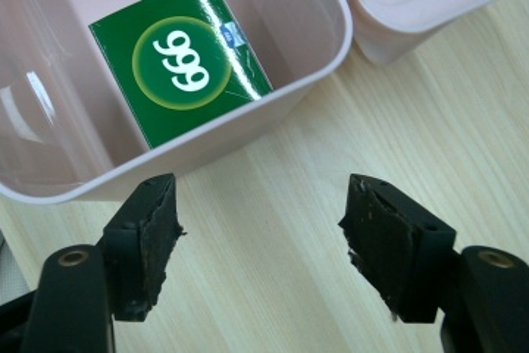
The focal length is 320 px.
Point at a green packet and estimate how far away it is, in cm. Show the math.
Position in the image: (175, 49)
Endpoints: (120, 88), (240, 29)
Size in pixels = sqrt((240 - 120)^2 + (88 - 29)^2) = 134 px
Physical size ≈ 7.4 cm
Distance from the camera = focal length * physical size / size in pixels = 320 * 7.4 / 134 = 17.7 cm
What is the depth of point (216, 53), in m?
0.177
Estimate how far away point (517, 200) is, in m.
0.267
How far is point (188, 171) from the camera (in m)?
0.238
